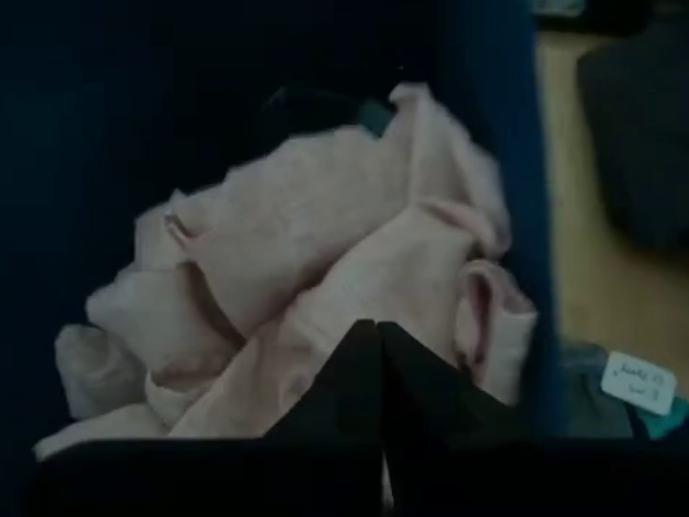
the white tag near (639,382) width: 3.4 cm.
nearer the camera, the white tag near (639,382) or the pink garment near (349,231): The pink garment.
